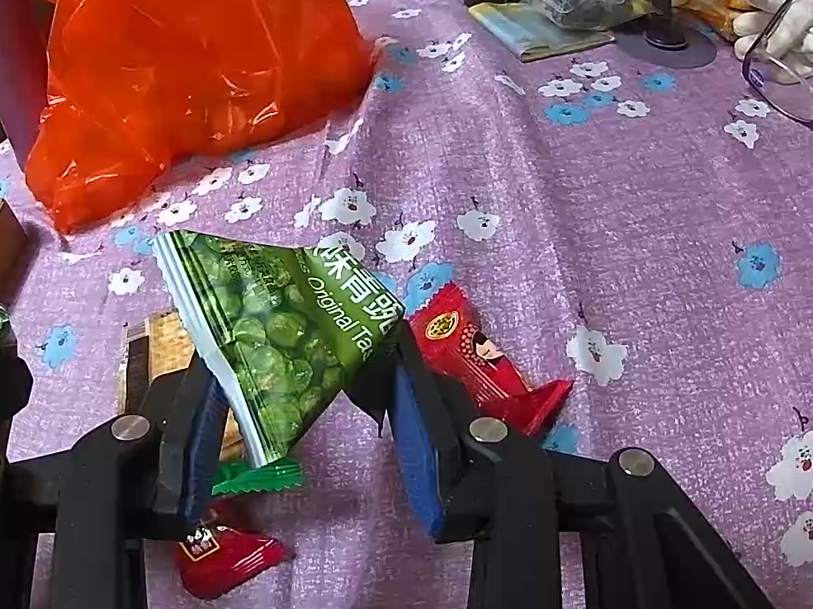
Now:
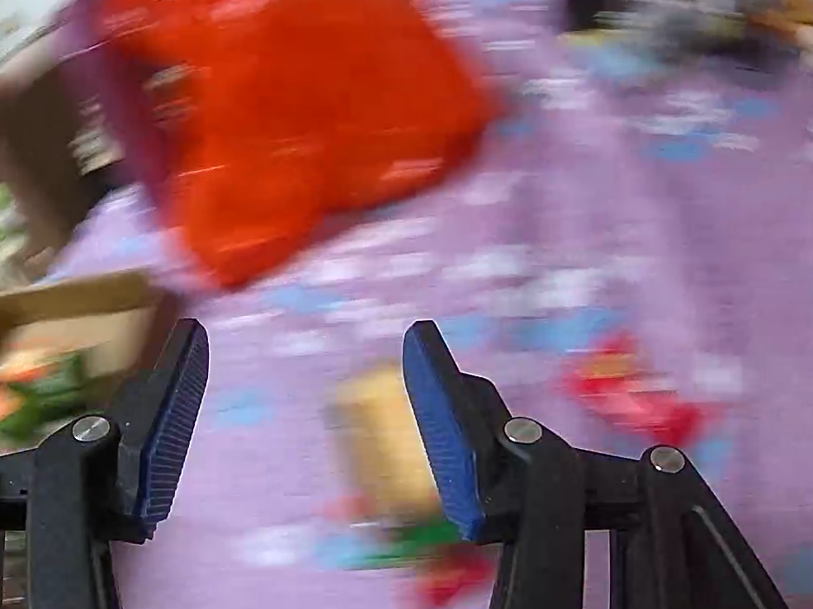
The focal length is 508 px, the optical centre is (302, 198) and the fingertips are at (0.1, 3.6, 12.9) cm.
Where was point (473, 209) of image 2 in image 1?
[328, 157]
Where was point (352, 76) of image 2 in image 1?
[217, 14]
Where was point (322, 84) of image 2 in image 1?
[184, 20]
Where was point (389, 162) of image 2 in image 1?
[254, 106]
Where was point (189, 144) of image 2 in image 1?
[47, 77]
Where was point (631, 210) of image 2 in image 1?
[497, 167]
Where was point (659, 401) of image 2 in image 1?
[500, 373]
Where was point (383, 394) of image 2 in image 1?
[170, 333]
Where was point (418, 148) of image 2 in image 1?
[286, 94]
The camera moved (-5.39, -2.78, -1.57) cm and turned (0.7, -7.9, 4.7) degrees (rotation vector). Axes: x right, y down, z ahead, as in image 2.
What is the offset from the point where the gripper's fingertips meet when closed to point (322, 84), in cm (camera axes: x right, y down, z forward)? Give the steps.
In image 1: (184, 20)
Lens distortion: too large to triangulate
Estimated depth ≈ 30.7 cm
Right of the camera = (x − centre x) × depth / focal length = (322 − 302) × 30.7 / 508 = 1.2 cm
Down from the camera = (y − centre y) × depth / focal length = (84 − 198) × 30.7 / 508 = -6.9 cm
From the fingertips = (right, down, depth) − fingertips = (1.2, -6.9, 30.7) − (0.1, 3.6, 12.9) = (1.1, -10.5, 17.8) cm
Is that point where the fingertips would close? no
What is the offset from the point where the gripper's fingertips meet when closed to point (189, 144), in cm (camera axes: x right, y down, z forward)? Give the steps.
In image 1: (47, 77)
Lens distortion: too large to triangulate
Estimated depth ≈ 33.1 cm
Right of the camera ≈ -7.5 cm
Down from the camera ≈ -3.6 cm
From the fingertips = (right, down, depth) − fingertips = (-7.5, -3.6, 33.1) − (0.1, 3.6, 12.9) = (-7.6, -7.2, 20.2) cm
Is that point where the fingertips would close? no
